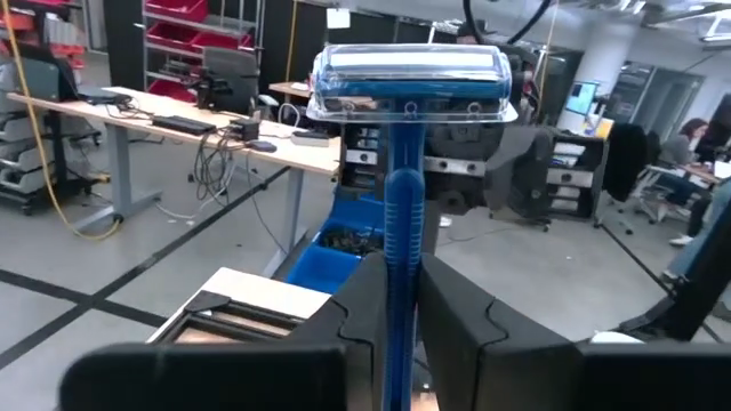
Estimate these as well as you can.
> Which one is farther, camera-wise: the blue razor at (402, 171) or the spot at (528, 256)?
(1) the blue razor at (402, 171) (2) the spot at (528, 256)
(2) the spot at (528, 256)
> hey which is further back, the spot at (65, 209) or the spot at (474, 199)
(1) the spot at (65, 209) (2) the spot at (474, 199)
(1) the spot at (65, 209)
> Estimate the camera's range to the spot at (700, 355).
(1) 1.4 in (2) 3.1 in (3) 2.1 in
(1) 1.4 in
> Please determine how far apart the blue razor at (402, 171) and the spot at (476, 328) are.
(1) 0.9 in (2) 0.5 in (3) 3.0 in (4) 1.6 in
(4) 1.6 in
